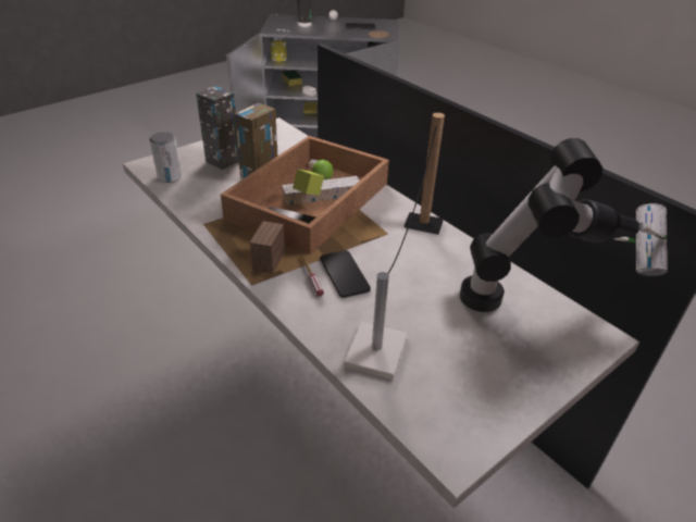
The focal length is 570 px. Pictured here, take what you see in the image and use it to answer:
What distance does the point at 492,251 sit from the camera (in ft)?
3.62

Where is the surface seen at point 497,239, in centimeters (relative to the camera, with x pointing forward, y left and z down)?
(110.2, -29.0, -4.1)

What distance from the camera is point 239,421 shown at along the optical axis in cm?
179.6

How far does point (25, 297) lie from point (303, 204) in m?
1.39

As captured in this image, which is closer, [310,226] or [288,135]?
[310,226]

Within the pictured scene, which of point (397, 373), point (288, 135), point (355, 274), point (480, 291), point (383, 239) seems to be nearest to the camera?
point (397, 373)

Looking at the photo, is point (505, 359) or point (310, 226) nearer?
point (505, 359)

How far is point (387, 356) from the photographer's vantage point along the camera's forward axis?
1.06 meters

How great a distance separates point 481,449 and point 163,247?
1904 mm

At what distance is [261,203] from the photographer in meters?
1.47

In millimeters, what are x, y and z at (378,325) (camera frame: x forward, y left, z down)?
(1028, -56, 117)

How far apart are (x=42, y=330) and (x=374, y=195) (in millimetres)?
1378

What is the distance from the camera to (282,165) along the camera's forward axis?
5.065 feet

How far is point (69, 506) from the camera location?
1.56 metres

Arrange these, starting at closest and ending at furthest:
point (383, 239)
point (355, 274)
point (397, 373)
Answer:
point (397, 373)
point (355, 274)
point (383, 239)

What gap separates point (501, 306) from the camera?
119.9 centimetres

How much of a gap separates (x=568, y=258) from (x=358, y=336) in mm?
618

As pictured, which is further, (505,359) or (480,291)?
(480,291)

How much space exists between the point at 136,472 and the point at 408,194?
3.793 feet

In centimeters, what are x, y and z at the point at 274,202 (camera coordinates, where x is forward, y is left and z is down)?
(148.0, 19.1, -15.1)

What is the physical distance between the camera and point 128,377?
1.92 meters

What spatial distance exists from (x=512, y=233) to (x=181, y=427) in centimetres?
122.3

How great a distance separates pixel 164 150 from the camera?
148.8 centimetres
